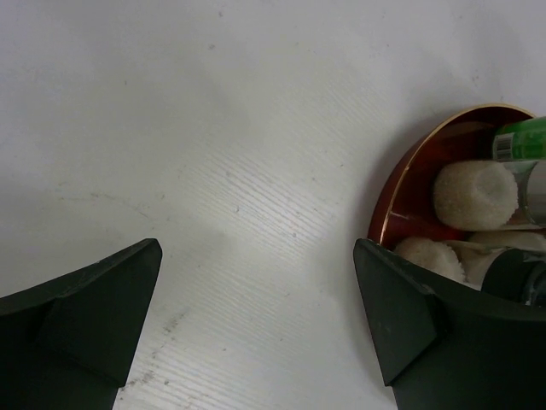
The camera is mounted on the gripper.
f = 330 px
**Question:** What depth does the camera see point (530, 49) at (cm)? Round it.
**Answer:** The camera is 36 cm from point (530, 49).

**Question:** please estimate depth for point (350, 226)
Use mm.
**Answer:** Looks like 272 mm.

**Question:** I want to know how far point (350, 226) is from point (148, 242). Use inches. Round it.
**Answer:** Around 7 in, point to point.

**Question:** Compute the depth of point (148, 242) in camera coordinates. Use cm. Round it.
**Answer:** 14 cm or so.

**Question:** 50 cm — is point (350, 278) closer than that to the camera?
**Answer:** yep

